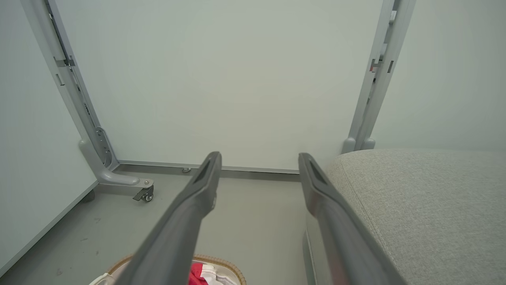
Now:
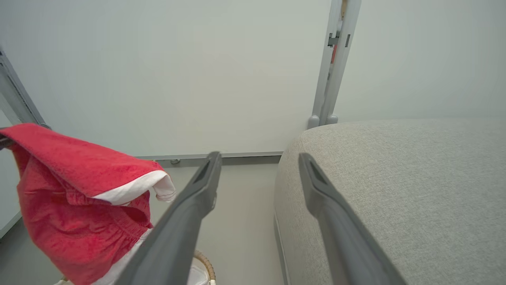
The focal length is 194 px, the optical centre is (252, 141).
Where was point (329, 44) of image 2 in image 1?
[371, 69]
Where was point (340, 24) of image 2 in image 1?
[385, 47]
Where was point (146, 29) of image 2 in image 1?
[199, 50]
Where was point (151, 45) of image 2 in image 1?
[202, 64]
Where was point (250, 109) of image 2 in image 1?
[285, 127]
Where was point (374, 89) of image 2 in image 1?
[417, 115]
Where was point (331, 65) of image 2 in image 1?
[372, 89]
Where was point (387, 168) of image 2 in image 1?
[436, 200]
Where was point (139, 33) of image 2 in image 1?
[193, 54]
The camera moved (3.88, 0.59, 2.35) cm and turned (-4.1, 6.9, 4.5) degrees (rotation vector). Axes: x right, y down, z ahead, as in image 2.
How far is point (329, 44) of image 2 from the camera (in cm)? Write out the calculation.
In image 1: (371, 69)
Lens distortion: small
Corrected for the turn = (371, 69) rotated by (4.1, -6.9, -4.5) degrees = (338, 50)
Parallax in x = 338 − 329 = 9 px, too small to triangulate
Depth by eye ≈ 58.6 cm
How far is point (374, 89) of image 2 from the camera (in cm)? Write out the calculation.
In image 1: (417, 115)
Lens distortion: small
Corrected for the turn = (417, 115) rotated by (4.1, -6.9, -4.5) degrees = (379, 92)
Parallax in x = 379 − 374 = 5 px, too small to triangulate
Depth by eye ≈ 66.7 cm
